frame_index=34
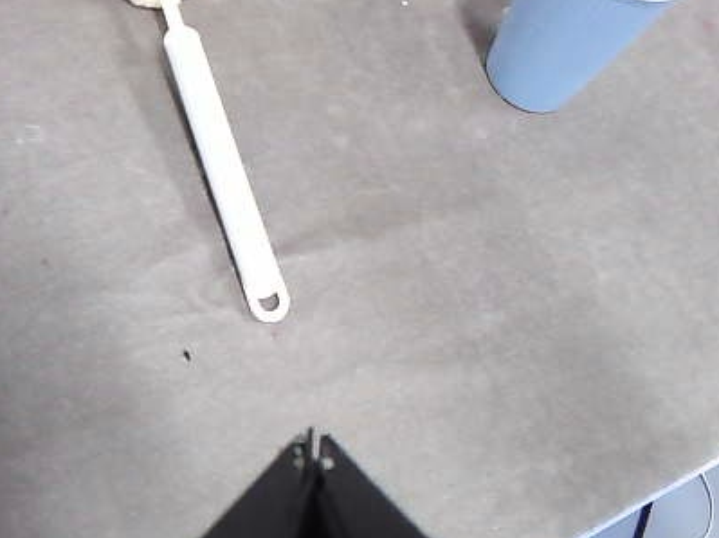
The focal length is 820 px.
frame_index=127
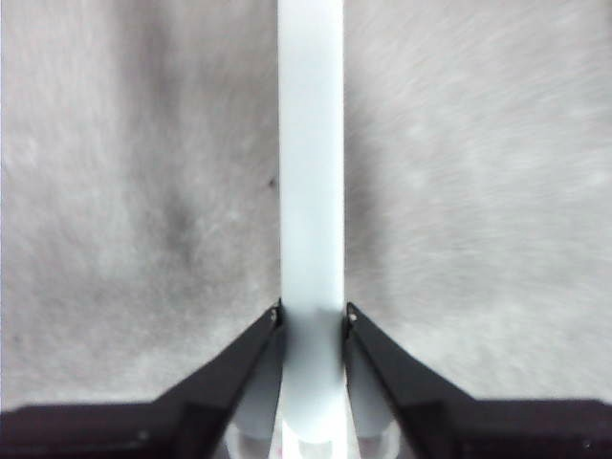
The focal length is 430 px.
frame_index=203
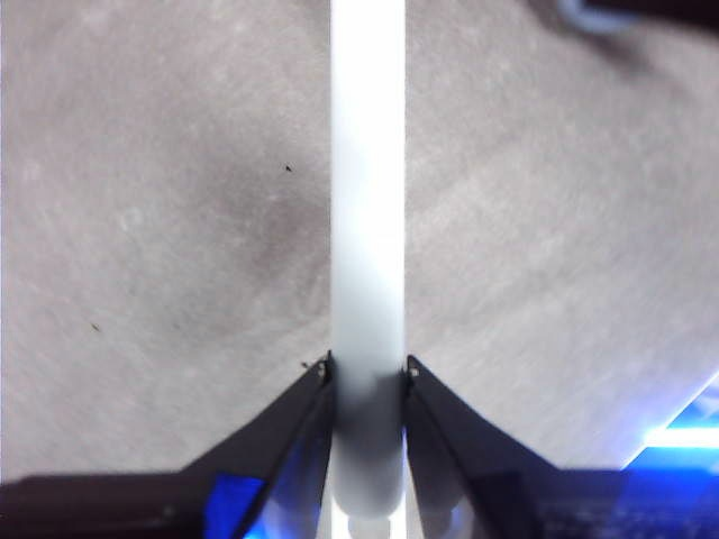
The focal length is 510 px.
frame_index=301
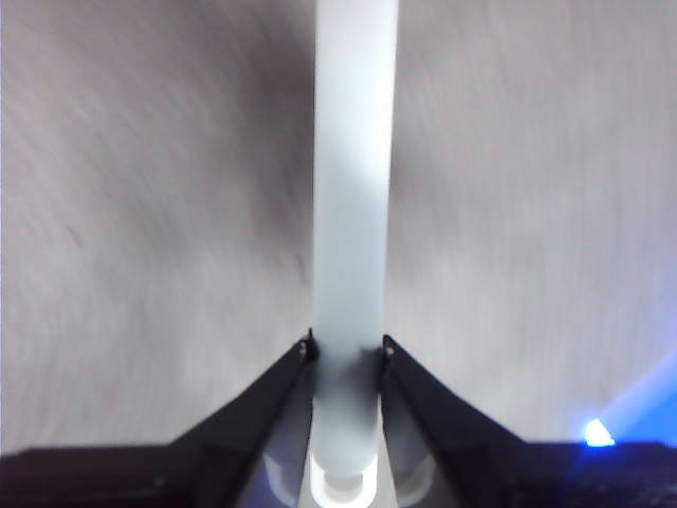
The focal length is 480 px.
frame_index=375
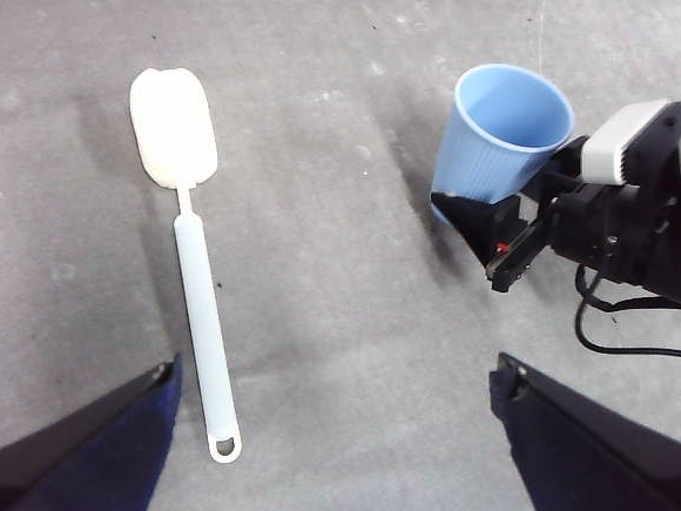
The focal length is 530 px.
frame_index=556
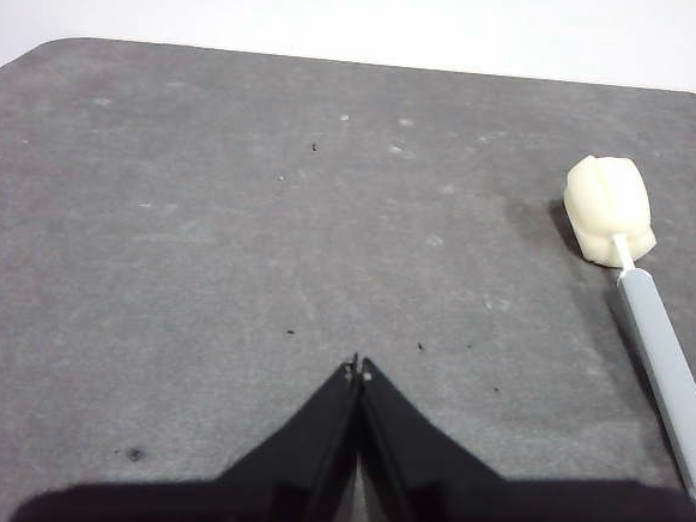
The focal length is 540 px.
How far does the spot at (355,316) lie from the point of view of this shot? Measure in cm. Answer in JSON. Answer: {"result_cm": 31.1}
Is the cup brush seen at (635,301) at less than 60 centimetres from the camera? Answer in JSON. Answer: {"result": true}
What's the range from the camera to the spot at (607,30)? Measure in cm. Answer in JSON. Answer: {"result_cm": 68.9}
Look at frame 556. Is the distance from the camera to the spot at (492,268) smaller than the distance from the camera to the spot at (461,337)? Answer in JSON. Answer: {"result": false}
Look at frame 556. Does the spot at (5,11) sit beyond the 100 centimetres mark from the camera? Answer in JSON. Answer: {"result": false}
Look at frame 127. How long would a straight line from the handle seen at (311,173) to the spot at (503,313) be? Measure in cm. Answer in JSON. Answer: {"result_cm": 12.8}
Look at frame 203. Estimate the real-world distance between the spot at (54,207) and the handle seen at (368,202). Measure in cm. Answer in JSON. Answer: {"result_cm": 27.9}
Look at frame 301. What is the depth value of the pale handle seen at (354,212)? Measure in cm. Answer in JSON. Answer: {"result_cm": 11.3}
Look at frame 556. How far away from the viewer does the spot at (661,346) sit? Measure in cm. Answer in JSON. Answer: {"result_cm": 28.6}
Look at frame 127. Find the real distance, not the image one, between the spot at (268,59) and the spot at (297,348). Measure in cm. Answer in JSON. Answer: {"result_cm": 13.1}
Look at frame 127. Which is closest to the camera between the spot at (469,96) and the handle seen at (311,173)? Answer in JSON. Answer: {"result": "handle seen at (311,173)"}
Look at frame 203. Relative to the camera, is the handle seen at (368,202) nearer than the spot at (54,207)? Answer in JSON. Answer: {"result": true}
